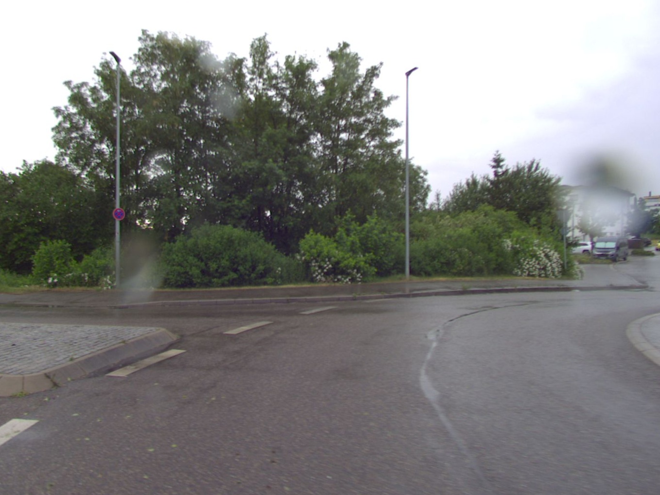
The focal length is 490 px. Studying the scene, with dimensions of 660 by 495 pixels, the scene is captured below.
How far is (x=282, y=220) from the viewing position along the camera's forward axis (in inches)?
840

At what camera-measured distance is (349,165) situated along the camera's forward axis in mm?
24084

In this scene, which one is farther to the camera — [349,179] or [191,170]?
[349,179]

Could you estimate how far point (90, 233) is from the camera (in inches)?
849

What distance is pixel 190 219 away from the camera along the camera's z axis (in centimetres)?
2215

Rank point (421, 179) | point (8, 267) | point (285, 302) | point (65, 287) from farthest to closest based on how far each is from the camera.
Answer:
point (421, 179) > point (8, 267) > point (65, 287) > point (285, 302)

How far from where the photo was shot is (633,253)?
63046 mm

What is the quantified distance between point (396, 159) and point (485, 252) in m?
5.94

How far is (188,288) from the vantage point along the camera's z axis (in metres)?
16.3

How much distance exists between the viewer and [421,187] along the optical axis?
135 feet

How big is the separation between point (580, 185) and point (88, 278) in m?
75.5

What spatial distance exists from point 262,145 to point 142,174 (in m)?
8.11

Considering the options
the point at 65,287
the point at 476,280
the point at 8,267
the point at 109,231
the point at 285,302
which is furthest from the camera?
the point at 109,231

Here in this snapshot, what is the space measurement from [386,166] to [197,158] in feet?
29.5

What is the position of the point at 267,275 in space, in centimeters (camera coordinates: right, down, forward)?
(-227, 99, 1741)

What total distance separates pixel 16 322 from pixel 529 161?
36.5 meters

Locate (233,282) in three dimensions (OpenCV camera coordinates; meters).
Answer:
(-3.49, 1.24, 17.17)

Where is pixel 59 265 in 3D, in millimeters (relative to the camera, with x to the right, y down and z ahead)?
(-10035, 667, 17018)

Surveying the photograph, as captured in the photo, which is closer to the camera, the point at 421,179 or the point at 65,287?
the point at 65,287

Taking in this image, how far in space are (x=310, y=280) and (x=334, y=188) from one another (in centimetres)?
483

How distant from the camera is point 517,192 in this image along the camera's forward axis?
37.3 meters

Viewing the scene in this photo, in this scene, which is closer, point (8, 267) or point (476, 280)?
point (476, 280)

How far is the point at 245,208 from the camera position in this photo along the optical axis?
19651mm
